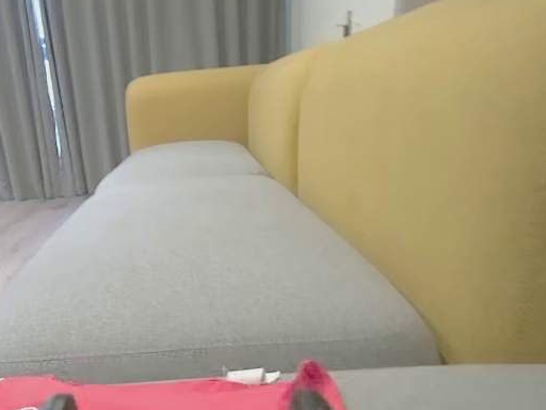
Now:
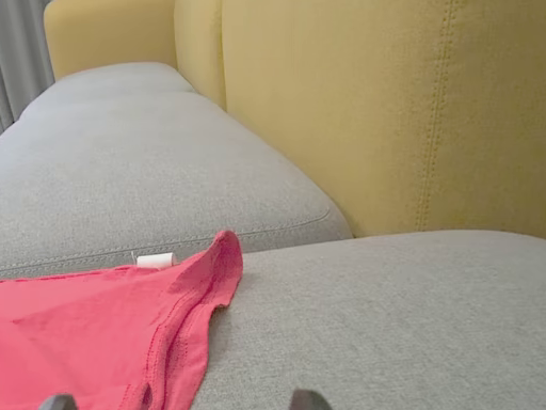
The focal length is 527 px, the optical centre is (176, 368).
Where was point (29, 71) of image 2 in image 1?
[105, 138]
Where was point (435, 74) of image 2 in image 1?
[542, 204]
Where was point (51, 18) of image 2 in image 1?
[133, 95]
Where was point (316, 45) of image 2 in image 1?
[405, 154]
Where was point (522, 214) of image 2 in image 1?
out of view
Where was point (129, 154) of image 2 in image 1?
[209, 244]
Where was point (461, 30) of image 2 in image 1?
out of view
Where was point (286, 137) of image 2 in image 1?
[364, 234]
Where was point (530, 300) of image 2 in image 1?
out of view
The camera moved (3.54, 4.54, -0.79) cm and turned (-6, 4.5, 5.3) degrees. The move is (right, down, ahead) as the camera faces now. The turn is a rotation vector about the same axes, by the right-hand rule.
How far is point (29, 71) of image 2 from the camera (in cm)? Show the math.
Same point in image 1: (105, 138)
Lens distortion: small
Corrected for the turn = (105, 138) rotated by (6, -4.5, -5.3) degrees = (32, 75)
Parallax in y = 75 − 71 = 4 px, too small to triangulate
Depth ≈ 315.3 cm
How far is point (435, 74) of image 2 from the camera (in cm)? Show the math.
Same point in image 1: (542, 204)
Lens distortion: too large to triangulate
Depth ≈ 46.8 cm
